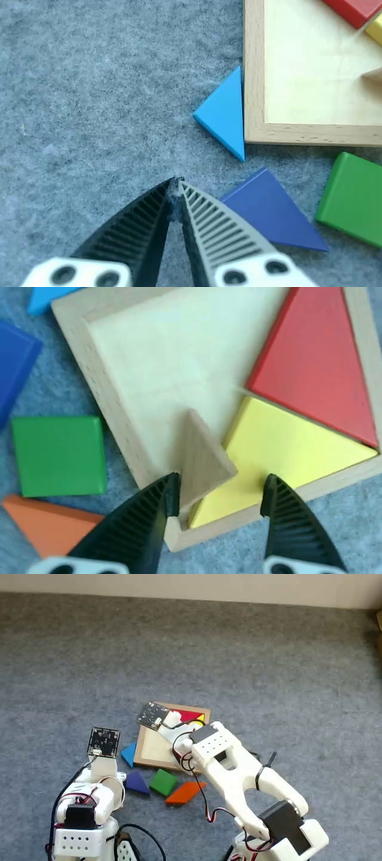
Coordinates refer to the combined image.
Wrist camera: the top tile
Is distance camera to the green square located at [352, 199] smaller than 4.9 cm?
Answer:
No
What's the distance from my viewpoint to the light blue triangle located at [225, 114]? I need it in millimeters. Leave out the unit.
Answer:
127
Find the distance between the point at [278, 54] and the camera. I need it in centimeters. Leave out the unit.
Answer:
13.6
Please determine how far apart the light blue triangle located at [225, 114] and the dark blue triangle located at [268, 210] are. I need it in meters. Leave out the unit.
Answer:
0.048
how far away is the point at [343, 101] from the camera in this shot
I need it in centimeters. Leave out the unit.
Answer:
13.1
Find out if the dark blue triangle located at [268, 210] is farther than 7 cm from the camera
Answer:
Yes
